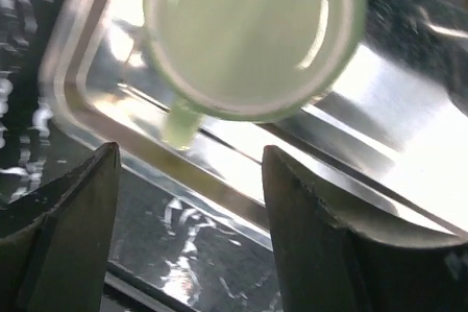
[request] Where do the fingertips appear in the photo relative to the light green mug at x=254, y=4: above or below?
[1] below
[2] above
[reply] 1
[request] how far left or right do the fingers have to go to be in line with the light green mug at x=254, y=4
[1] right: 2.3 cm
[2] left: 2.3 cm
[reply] 1
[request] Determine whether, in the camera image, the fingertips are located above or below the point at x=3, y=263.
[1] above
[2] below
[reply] 1
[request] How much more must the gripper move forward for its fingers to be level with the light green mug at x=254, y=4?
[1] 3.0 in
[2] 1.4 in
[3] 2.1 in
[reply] 2
